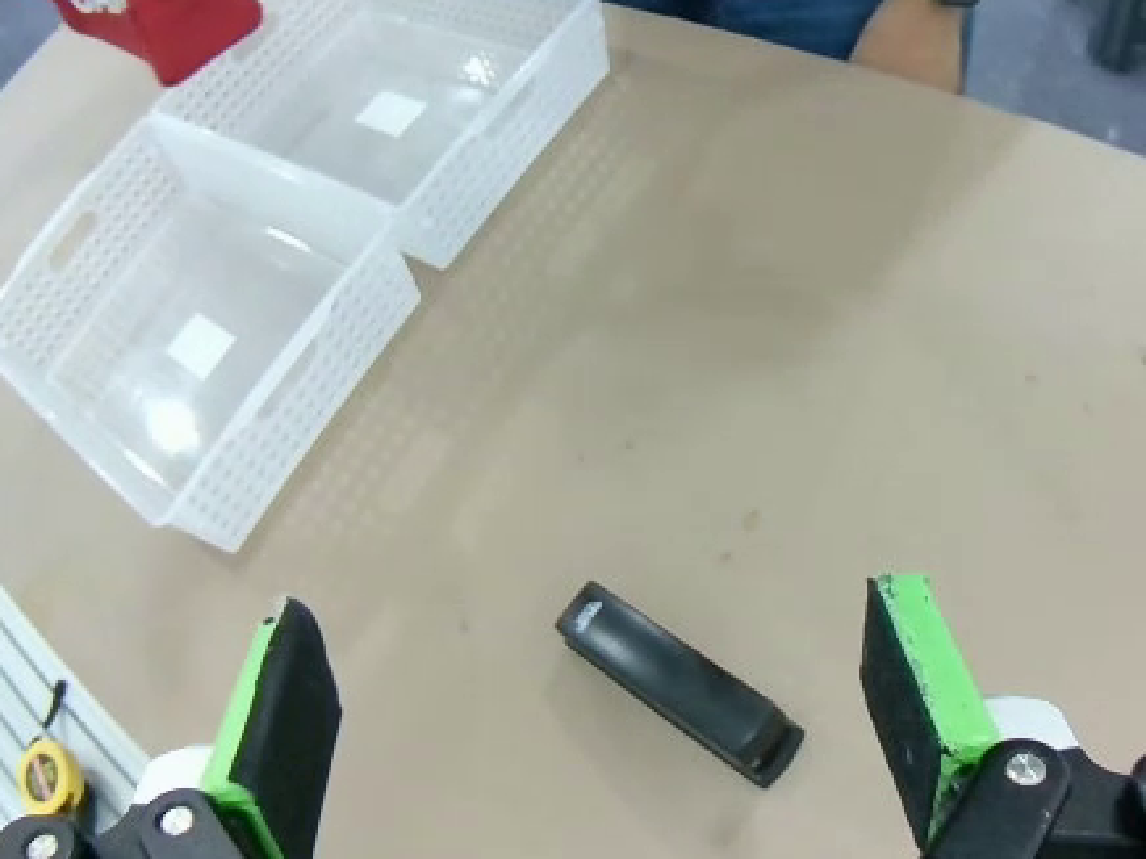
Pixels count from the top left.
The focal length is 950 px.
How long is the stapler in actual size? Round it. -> About 12 centimeters
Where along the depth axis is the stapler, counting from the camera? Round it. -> About 39 centimeters
